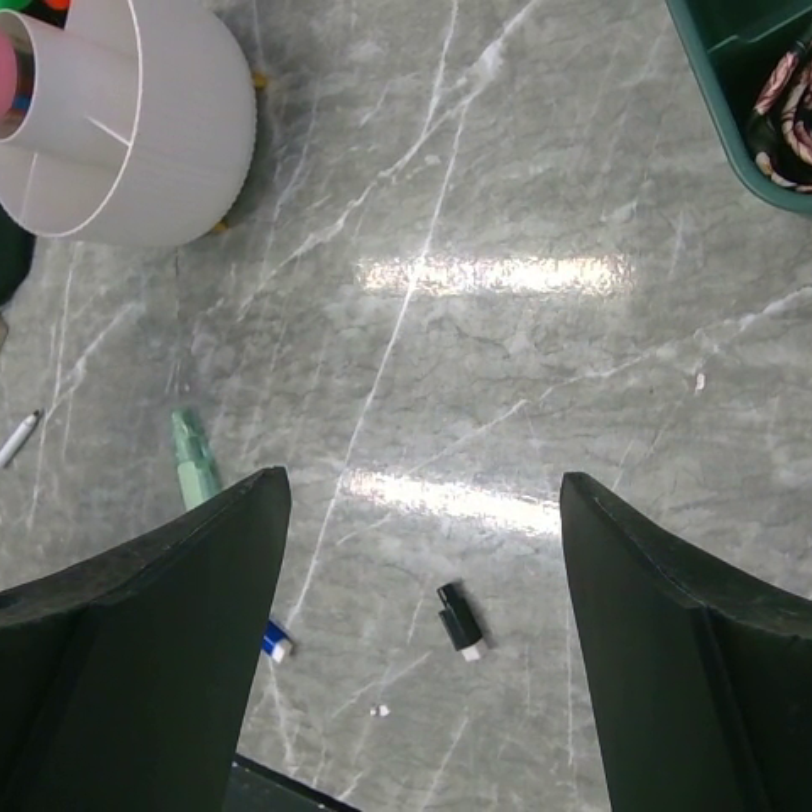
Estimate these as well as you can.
Q1. How far must I push the gripper forward so the fingertips line up with the bowl at x=161, y=144?
A1. 23 cm

Q2. For alignment with the bowl at x=161, y=144, what lateral step should the arm take?
A2. 14 cm left

